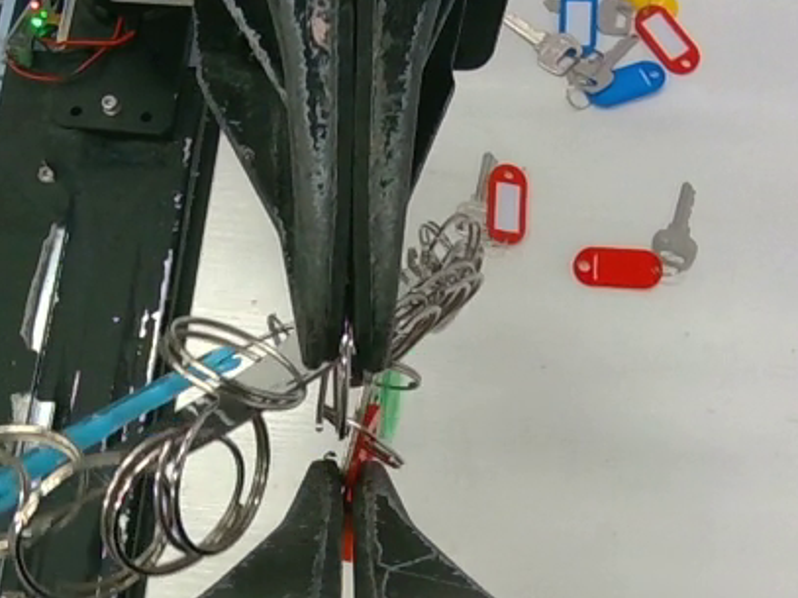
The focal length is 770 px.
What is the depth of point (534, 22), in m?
0.457
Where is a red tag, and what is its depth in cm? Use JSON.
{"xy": [506, 185], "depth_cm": 43.0}
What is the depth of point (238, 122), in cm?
14.2
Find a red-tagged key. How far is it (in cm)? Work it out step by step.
Position in the image: (659, 28)
Endpoints: (642, 8), (691, 69)
Apparent span = √((691 − 642)² + (69 − 8)²) = 78 px
Actual span ≈ 4.8 cm
Depth = focal length × actual span / apparent span = 770 × 4.8 / 78 = 47.4 cm
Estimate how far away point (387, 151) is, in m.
0.103
